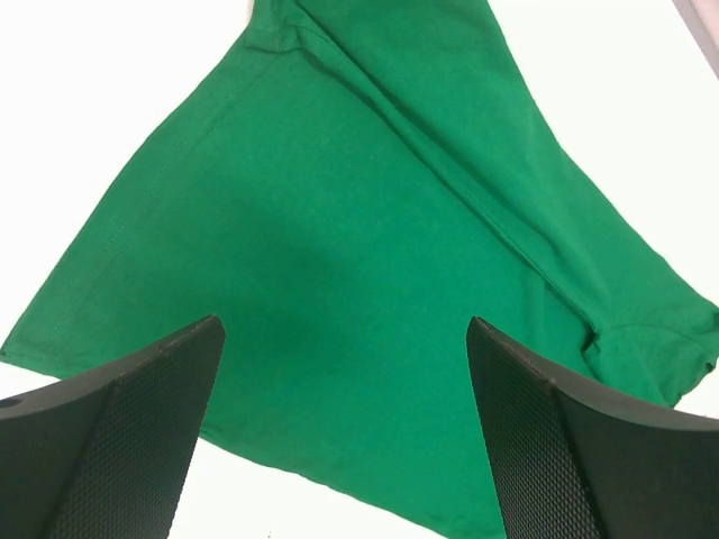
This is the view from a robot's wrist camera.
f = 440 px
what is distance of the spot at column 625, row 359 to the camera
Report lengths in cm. I'd estimate 43.1 centimeters.
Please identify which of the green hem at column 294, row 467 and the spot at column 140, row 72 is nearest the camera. The closer one is the spot at column 140, row 72.
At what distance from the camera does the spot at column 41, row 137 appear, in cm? 20.2 centimeters, roughly.
